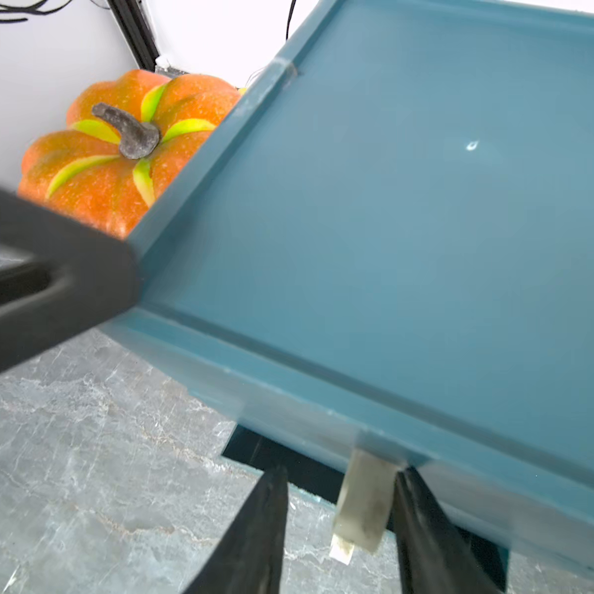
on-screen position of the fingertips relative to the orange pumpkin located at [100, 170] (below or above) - below
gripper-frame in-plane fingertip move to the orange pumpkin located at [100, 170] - left by 18.7cm, then up by 5.4cm
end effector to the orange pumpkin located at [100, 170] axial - 20.6cm
